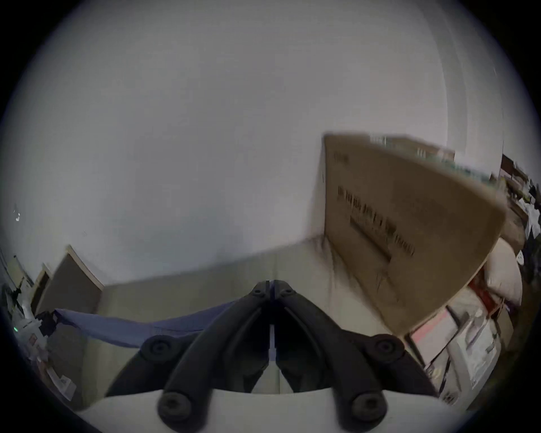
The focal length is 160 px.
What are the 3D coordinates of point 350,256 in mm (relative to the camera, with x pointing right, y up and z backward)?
(313, -153, -567)

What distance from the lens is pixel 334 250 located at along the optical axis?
0.666m

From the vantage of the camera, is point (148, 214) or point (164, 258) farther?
point (164, 258)

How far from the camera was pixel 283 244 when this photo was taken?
747mm

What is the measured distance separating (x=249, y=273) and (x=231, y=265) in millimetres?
102

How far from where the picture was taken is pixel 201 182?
520 millimetres

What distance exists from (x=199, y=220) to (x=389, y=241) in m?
0.648

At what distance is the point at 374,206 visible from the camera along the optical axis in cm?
38.4

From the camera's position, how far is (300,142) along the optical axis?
1.726 feet

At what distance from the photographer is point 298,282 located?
22.23 inches

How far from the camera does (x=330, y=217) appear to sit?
0.677 m

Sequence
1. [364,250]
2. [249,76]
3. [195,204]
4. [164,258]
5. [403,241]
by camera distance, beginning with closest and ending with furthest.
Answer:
[403,241] → [249,76] → [364,250] → [195,204] → [164,258]

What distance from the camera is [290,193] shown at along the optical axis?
0.630 metres

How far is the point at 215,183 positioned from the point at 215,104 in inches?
10.55

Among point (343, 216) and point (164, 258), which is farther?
point (164, 258)

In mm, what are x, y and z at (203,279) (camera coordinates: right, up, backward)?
(-289, -272, -625)

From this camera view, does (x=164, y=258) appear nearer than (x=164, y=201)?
No

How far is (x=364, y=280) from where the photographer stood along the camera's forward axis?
48.3 cm

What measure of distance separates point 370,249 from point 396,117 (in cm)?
66.3

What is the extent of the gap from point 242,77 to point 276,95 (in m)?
0.124

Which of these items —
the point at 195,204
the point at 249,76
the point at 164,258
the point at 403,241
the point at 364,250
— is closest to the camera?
the point at 403,241

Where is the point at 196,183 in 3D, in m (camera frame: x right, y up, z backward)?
(-0.259, 0.117, -0.516)

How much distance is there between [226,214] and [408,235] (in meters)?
0.594
